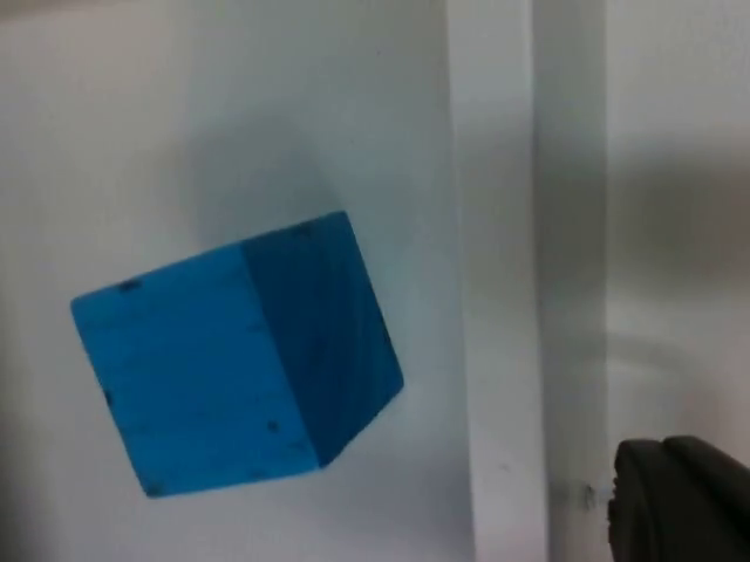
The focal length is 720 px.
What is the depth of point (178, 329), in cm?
15.4
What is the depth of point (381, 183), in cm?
19.1
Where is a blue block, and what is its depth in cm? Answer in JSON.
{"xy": [225, 363], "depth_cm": 15.2}
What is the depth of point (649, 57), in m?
0.15
